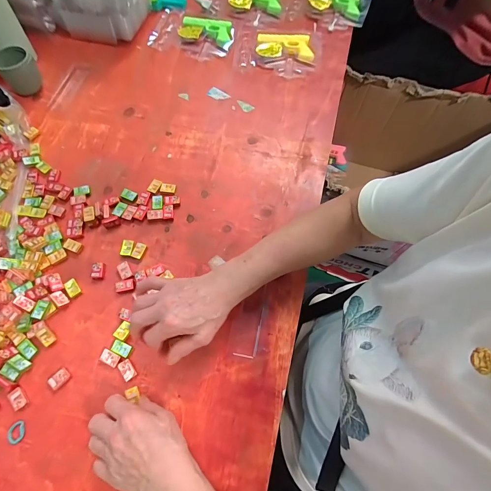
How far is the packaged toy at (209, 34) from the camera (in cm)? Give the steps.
Opposite edges: (180, 24), (234, 40)
Actual size ≈ 11.7 cm
Size in the image = √((234 − 180)² + (40 − 24)²) = 56 px
Focal length ≈ 300 px
Depth = focal length × actual size ÷ size in the image = 300 × 11.7 ÷ 56 = 62.7 cm
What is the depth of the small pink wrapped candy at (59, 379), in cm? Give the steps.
Opposite edges: (49, 387), (69, 371)
Actual size ≈ 3.3 cm
Size in the image = √((69 − 49)² + (387 − 371)²) = 26 px
Depth = focal length × actual size ÷ size in the image = 300 × 3.3 ÷ 26 = 38.1 cm
